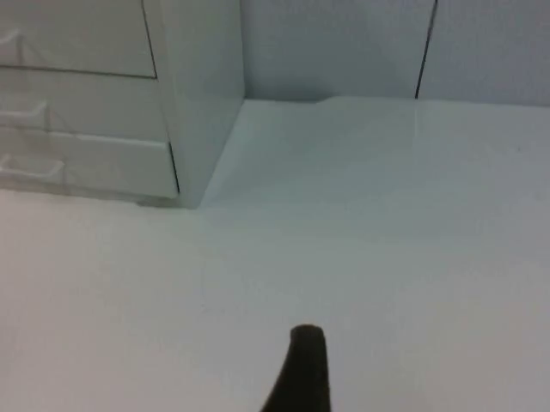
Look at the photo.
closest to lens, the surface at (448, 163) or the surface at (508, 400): the surface at (508, 400)
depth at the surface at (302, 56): 29 inches
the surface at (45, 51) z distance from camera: 19 inches
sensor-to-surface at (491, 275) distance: 21 inches
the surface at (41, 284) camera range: 21 inches
